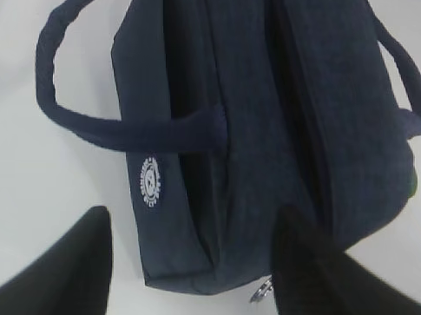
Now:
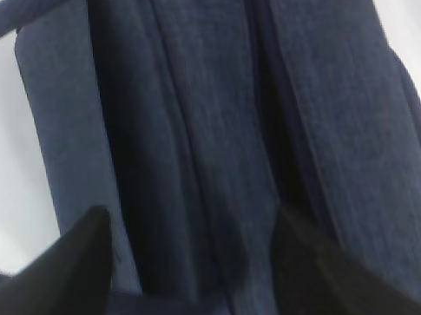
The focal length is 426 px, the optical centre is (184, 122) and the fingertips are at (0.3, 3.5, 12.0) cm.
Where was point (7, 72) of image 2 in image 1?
[104, 78]
